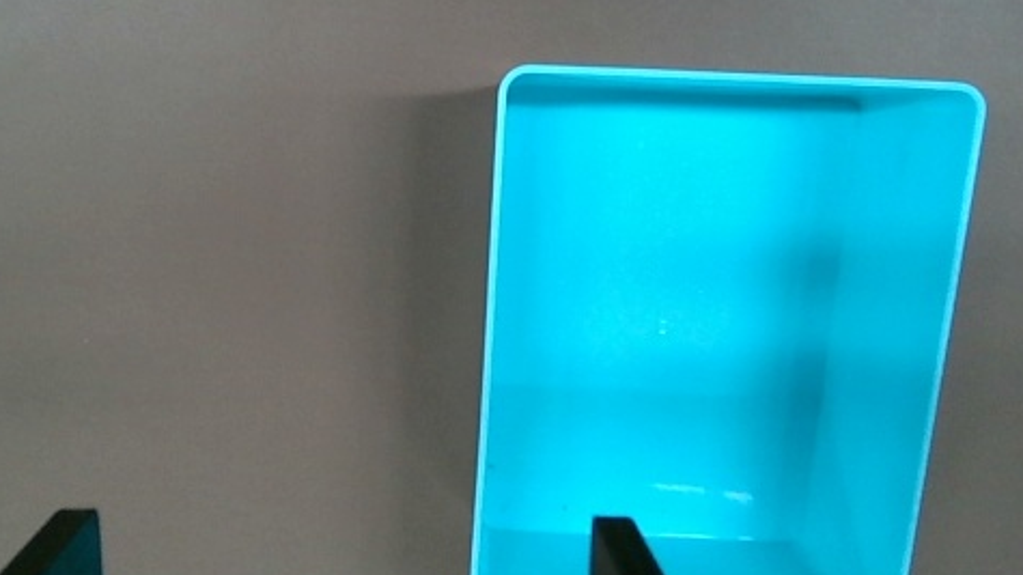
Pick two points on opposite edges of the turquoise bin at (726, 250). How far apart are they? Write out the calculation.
True size ≈ 25.2 cm
Edge pixels: (486, 347), (939, 373)
Size in the image = √((939 - 486)² + (373 - 347)²) = 454 px
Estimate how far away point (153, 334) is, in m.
0.544
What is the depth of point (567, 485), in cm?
55.6
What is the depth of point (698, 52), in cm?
50.0
